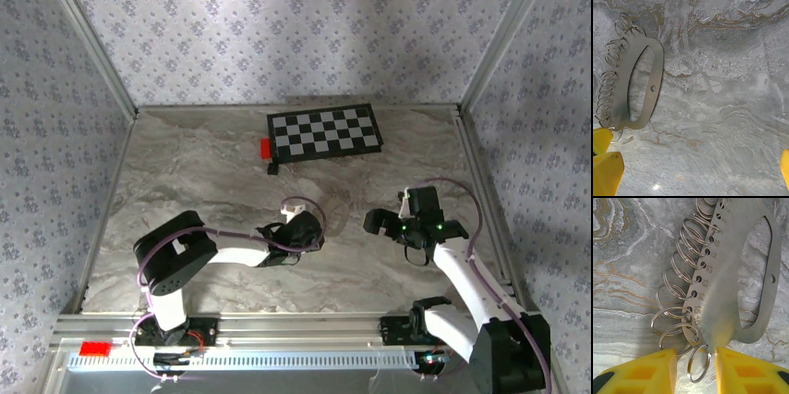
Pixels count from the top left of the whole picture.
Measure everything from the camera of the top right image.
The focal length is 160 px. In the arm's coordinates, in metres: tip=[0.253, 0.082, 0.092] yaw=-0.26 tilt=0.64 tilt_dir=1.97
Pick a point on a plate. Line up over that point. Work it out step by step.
Plate: pixel (657, 81)
Spot straight below the gripper: (733, 135)
Offset right in the image ≈ -0.095 m
Offset up in the image ≈ 0.063 m
Image right, in the arm's axes = (cos(yaw), sin(yaw)) = (cos(-0.26), sin(-0.26)) = (0.966, -0.257)
Image up, in the arm's axes = (-sin(yaw), cos(yaw)) = (0.257, 0.966)
Move = offset right × image right + offset up × image up = -0.095 × (0.966, -0.257) + 0.063 × (0.257, 0.966) = (-0.076, 0.085) m
New position = tip + move = (0.253, 0.082) + (-0.076, 0.085) = (0.177, 0.167) m
Distance to move = √((-0.076)² + 0.085²) = 0.114 m
Lined up already (within 0.02 m)? 0.114 ≥ 0.02, so no
